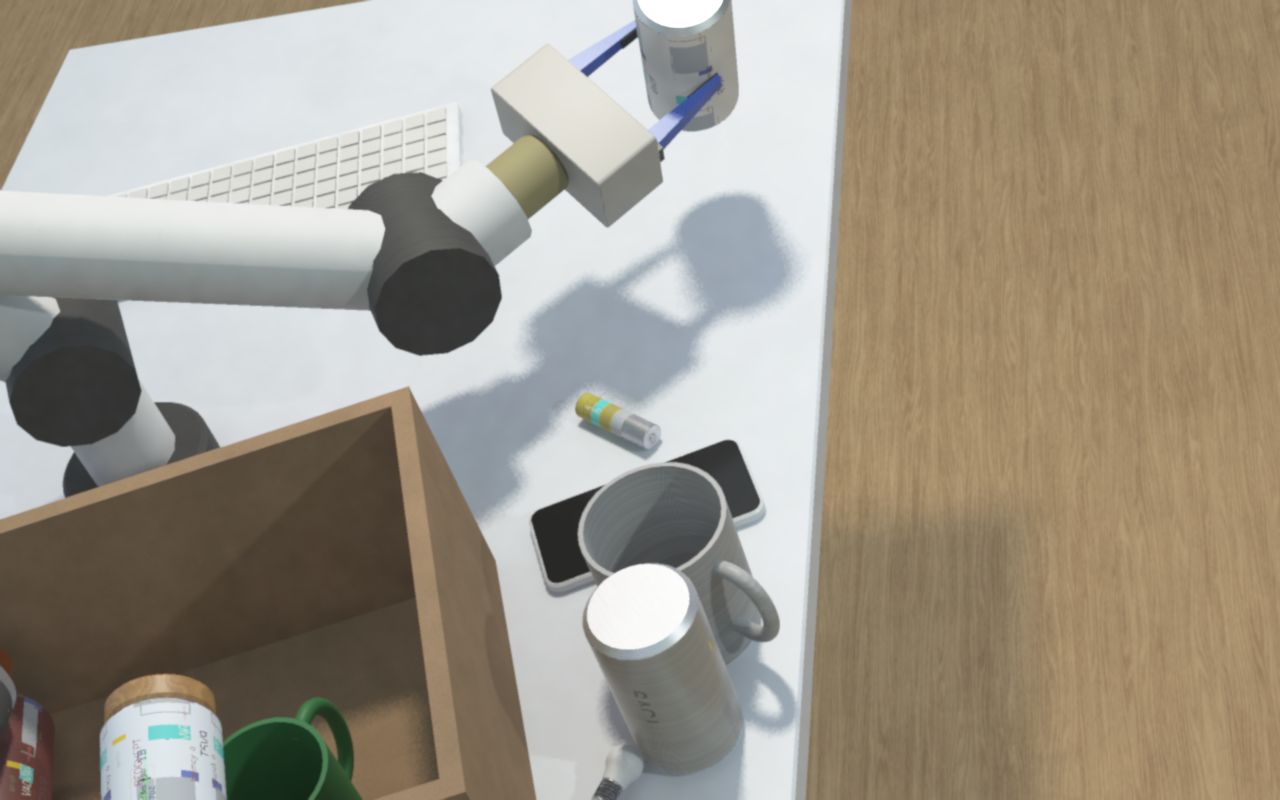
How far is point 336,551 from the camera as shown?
126.5cm

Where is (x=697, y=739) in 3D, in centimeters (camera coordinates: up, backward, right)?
(-19.3, -113.4, 3.3)

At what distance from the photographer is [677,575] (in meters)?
1.105

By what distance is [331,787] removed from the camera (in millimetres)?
1095

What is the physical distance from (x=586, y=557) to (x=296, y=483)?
19.1 cm

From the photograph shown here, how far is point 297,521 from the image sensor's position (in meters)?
1.241

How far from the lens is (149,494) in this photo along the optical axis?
3.947ft

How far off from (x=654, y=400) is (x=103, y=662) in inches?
15.99

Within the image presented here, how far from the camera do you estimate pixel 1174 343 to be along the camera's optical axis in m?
2.544

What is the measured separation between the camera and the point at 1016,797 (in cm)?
215.7

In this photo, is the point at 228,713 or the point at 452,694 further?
the point at 228,713

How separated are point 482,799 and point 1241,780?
4.308ft

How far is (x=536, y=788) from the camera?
1182 millimetres

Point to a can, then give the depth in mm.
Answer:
(688,55), 1333 mm

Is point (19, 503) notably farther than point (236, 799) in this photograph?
Yes

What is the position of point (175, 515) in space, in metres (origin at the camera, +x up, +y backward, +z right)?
(-0.071, -1.219, -0.284)

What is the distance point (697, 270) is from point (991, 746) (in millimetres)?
954
